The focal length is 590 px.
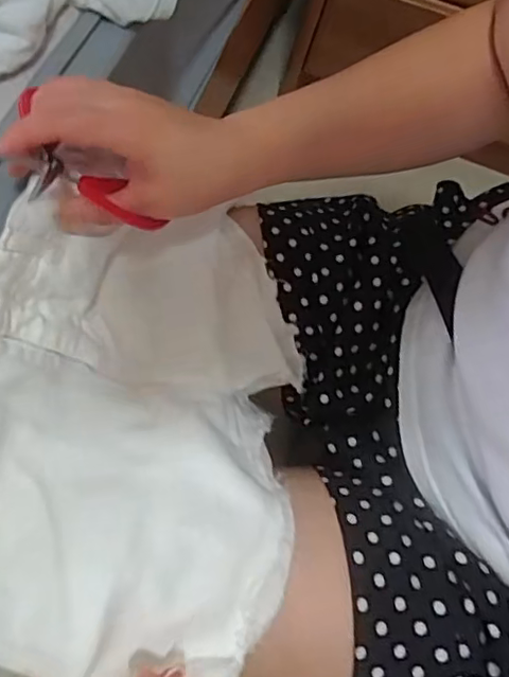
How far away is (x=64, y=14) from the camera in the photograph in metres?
0.346

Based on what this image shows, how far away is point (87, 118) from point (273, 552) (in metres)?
0.254

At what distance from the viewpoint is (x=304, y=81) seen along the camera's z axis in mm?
917

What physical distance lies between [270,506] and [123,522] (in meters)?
0.087

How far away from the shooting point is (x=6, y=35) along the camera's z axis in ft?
0.999

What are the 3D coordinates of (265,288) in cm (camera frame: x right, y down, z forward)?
(0.4, -4.0, 42.5)

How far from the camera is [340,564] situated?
0.368 meters

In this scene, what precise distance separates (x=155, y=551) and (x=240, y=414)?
0.398ft

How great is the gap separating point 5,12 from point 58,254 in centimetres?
14.6

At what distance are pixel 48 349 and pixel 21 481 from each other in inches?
2.94

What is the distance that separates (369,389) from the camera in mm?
443

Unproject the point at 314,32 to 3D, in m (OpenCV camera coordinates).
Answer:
(0.086, -0.461, 0.832)

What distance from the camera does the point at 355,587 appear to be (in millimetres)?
365

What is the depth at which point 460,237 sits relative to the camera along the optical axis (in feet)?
1.510

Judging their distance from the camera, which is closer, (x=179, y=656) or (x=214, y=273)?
(x=179, y=656)

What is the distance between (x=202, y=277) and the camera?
15.97 inches

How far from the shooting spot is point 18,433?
34.3 centimetres

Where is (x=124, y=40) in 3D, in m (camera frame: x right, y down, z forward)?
(-0.092, -0.212, 0.378)

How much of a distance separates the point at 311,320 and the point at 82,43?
0.832 feet
